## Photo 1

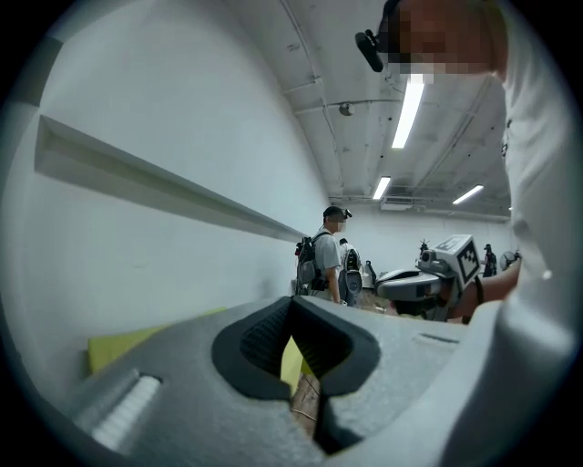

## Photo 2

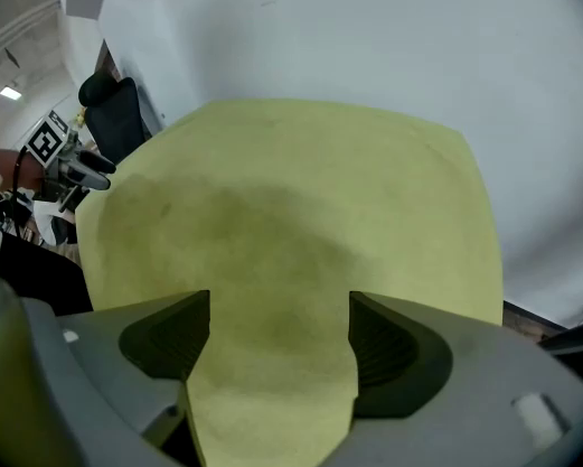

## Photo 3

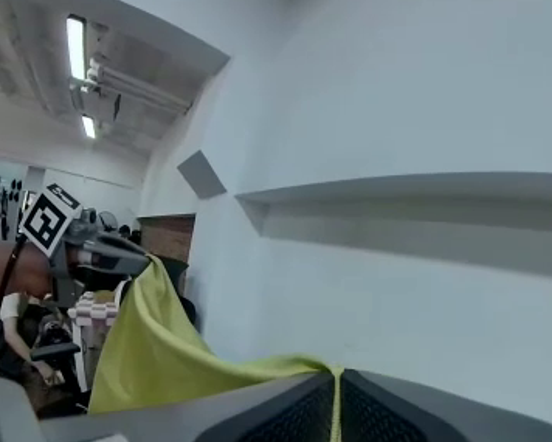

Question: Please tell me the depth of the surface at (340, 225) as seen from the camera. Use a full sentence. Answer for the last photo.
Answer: Relative to the camera, the surface at (340, 225) sits at a depth of 712 millimeters.

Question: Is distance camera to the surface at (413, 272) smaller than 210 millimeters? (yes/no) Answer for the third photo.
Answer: no

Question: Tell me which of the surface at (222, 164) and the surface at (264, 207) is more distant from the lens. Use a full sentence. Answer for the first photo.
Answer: Of the surface at (222, 164) and the surface at (264, 207), the more distant from the viewpoint is the surface at (264, 207).

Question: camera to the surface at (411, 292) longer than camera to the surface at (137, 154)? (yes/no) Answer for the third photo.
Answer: no

